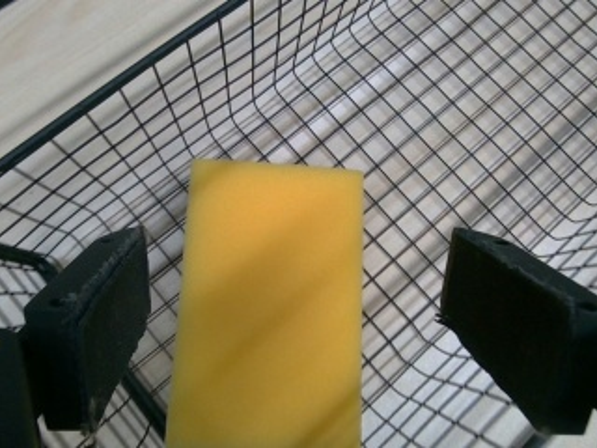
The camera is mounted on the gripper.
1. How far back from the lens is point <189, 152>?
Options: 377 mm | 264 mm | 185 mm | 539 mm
185 mm
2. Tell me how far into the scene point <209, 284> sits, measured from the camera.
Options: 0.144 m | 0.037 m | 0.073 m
0.144 m
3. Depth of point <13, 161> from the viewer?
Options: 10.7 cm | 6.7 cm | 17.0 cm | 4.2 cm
10.7 cm
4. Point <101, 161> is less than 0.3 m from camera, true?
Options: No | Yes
Yes
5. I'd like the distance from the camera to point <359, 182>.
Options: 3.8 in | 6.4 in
6.4 in
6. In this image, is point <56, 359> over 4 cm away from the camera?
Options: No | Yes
Yes
